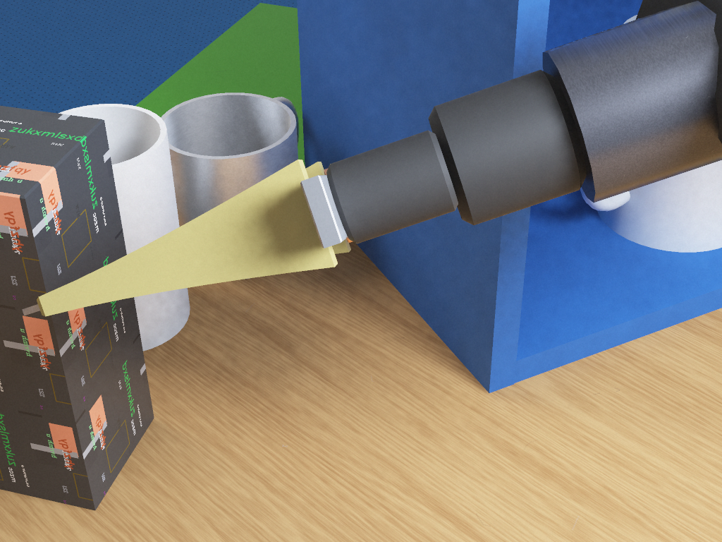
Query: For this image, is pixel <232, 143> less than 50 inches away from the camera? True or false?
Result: true
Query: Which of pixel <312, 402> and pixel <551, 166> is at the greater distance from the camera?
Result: pixel <312, 402>
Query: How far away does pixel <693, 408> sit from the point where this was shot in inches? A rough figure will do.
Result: 21 inches
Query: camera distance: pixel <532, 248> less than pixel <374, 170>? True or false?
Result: false
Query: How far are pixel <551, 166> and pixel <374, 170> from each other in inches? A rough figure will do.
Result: 2 inches
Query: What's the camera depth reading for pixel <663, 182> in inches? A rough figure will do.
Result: 24 inches
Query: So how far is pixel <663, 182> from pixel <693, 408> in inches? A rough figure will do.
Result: 5 inches
